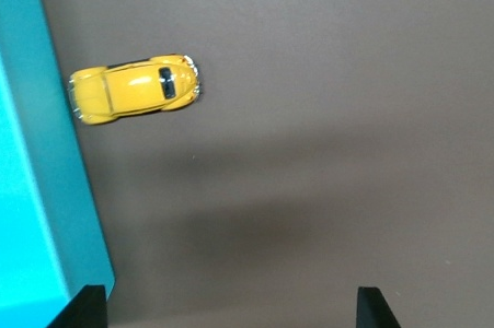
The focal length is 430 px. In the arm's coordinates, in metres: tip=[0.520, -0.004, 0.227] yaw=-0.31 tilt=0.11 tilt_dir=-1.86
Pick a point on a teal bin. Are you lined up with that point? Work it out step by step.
Teal bin: pixel (6, 241)
Where the gripper would land: (248, 153)
Offset right in the image ≈ -0.234 m
Offset up in the image ≈ -0.080 m
Image right, in the arm's axes = (cos(yaw), sin(yaw)) = (cos(-0.31), sin(-0.31)) = (0.952, -0.305)
Image up, in the arm's axes = (-sin(yaw), cos(yaw)) = (0.305, 0.952)
Move = offset right × image right + offset up × image up = -0.234 × (0.952, -0.305) + (-0.080) × (0.305, 0.952) = (-0.247, -0.005) m
New position = tip + move = (0.520, -0.004) + (-0.247, -0.005) = (0.273, -0.009) m
Distance to move = √((-0.247)² + (-0.005)²) = 0.247 m
Lined up (within 0.02 m)? 0.247 ≥ 0.02, so no
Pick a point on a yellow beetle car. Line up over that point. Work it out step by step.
Yellow beetle car: pixel (163, 82)
Where the gripper would land: (248, 153)
Offset right in the image ≈ -0.066 m
Offset up in the image ≈ 0.069 m
Image right, in the arm's axes = (cos(yaw), sin(yaw)) = (cos(-0.31), sin(-0.31)) = (0.952, -0.305)
Image up, in the arm's axes = (-sin(yaw), cos(yaw)) = (0.305, 0.952)
Move = offset right × image right + offset up × image up = -0.066 × (0.952, -0.305) + 0.069 × (0.305, 0.952) = (-0.042, 0.086) m
New position = tip + move = (0.520, -0.004) + (-0.042, 0.086) = (0.478, 0.082) m
Distance to move = √((-0.042)² + 0.086²) = 0.096 m
Lined up before the move (within 0.02 m)? 0.096 ≥ 0.02, so no
